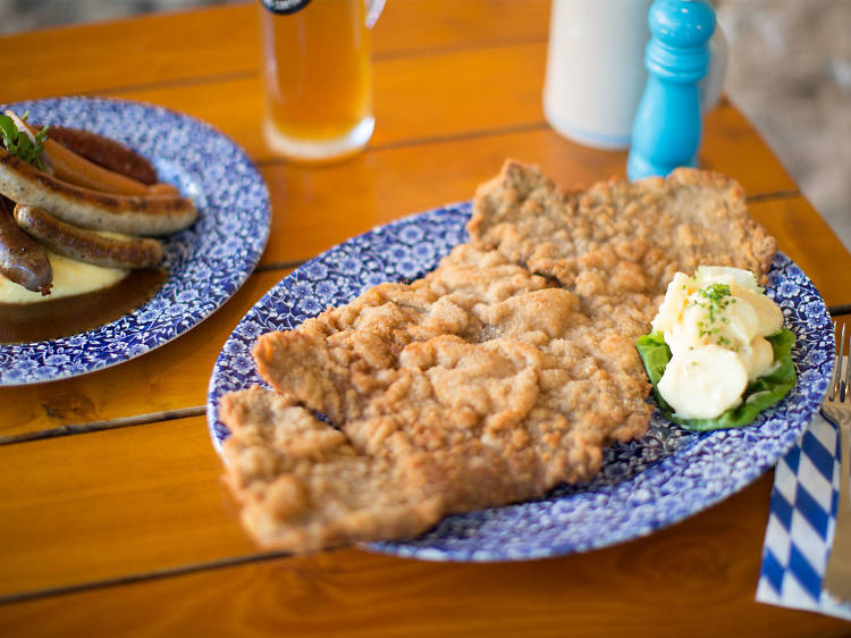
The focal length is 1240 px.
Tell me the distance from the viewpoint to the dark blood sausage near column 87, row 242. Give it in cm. Close to 75.3 cm.
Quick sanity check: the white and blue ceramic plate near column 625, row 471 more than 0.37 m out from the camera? yes
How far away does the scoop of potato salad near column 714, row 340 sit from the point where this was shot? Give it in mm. It's roughly 664 mm from the lens.
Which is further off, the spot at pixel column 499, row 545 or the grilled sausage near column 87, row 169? Farther: the grilled sausage near column 87, row 169
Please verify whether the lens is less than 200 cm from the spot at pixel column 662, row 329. yes
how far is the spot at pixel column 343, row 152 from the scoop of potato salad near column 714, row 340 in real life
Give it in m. Estimated: 0.351 m.
